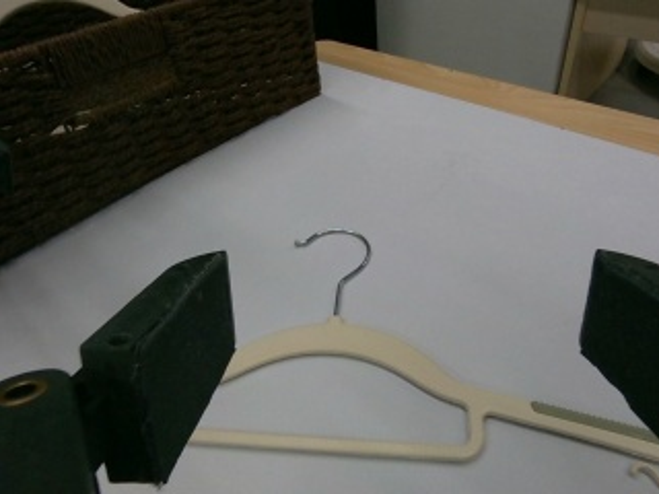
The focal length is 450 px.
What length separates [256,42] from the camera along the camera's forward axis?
38.9cm

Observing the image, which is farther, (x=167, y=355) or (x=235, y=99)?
(x=235, y=99)

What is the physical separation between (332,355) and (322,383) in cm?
1.7

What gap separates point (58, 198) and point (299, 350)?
22.0 cm

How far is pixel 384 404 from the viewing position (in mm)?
215

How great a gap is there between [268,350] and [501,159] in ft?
0.763

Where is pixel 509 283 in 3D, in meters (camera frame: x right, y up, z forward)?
(0.106, -0.021, 0.256)

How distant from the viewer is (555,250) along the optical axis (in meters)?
0.268

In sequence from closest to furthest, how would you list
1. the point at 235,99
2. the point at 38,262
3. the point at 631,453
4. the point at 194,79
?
the point at 631,453 → the point at 38,262 → the point at 194,79 → the point at 235,99

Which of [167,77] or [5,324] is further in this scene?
[167,77]

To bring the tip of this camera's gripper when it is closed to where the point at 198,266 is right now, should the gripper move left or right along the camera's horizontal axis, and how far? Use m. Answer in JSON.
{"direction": "left", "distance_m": 0.045}

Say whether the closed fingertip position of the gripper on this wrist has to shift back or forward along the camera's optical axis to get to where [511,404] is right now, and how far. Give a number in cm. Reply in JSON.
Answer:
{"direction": "forward", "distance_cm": 9.1}

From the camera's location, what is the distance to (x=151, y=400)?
0.070 meters

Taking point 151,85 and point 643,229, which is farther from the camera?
point 151,85

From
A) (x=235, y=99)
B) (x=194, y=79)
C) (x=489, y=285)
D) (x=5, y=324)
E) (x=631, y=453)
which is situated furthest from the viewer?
(x=235, y=99)

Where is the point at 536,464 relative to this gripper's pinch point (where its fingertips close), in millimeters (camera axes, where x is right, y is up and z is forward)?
(70, -87, 73)

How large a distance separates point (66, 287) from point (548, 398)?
0.299m

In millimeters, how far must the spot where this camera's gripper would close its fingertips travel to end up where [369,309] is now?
150

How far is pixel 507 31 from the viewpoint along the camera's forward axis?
4.381 ft

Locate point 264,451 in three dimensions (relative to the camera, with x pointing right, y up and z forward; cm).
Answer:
(-2.9, -9.4, 20.8)

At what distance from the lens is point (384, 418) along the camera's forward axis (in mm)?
210

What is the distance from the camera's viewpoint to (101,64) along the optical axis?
0.316 m

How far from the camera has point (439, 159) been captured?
35.7 centimetres

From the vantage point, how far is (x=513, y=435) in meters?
0.194

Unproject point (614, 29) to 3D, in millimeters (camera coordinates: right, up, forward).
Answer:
(794, 606, 1172)

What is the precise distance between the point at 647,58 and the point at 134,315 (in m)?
1.940

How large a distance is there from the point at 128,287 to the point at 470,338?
0.711 ft
